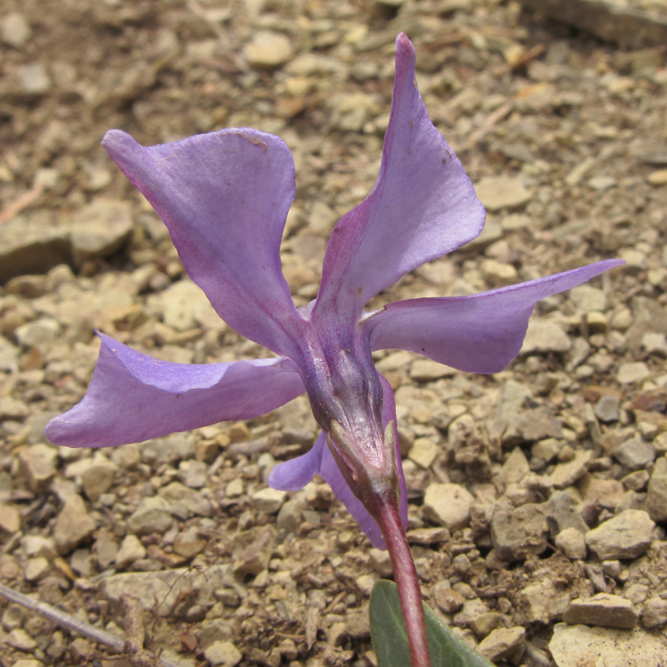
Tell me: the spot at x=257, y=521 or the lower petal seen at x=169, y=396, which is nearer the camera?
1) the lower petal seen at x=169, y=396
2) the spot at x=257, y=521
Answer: 1)
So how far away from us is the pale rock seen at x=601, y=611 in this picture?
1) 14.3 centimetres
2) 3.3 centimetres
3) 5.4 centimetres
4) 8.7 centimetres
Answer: 4)
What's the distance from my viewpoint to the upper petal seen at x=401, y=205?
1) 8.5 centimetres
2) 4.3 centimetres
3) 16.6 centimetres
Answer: 1)
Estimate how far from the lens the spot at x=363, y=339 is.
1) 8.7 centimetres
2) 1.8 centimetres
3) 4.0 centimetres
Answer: 1)
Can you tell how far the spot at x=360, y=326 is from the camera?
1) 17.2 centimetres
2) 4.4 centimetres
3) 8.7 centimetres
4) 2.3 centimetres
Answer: 3)
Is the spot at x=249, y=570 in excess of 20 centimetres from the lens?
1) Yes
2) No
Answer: 2)
